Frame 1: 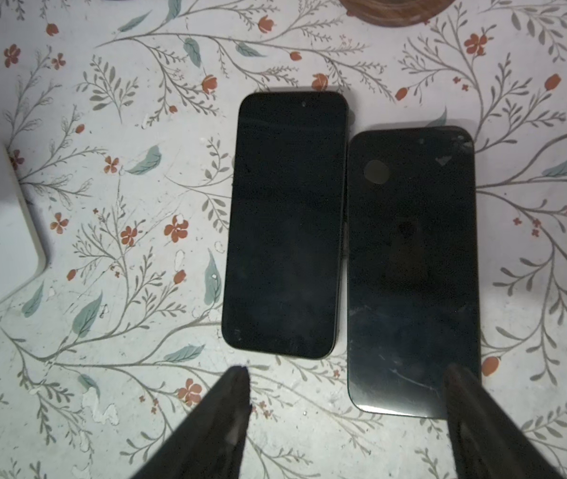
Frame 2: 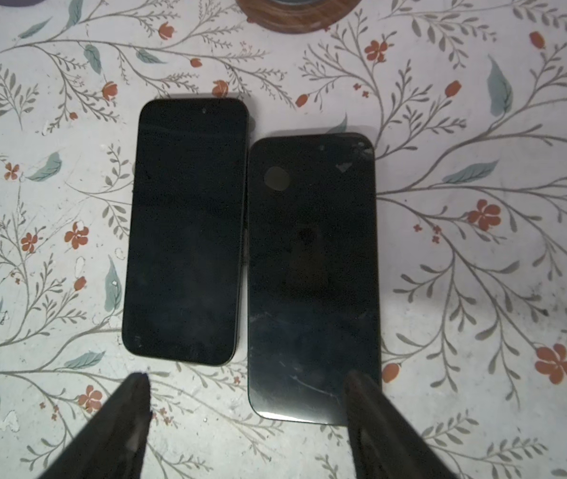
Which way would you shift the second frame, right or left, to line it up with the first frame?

right

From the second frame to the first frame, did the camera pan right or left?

left

